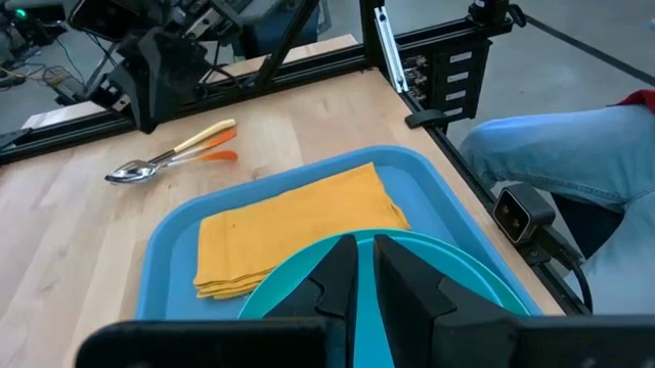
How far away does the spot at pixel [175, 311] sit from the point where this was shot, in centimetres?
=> 34
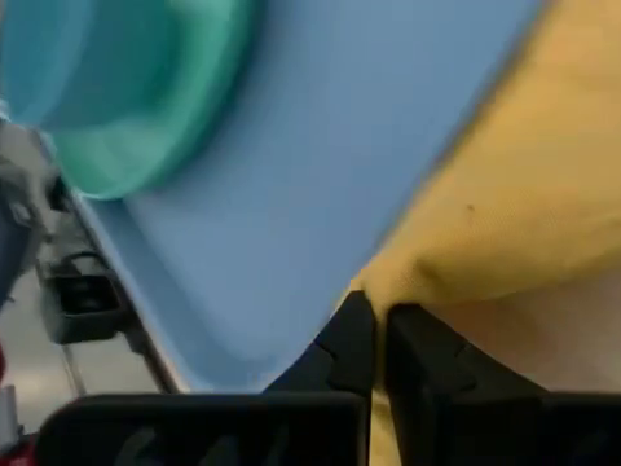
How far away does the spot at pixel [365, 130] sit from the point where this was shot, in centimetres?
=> 22
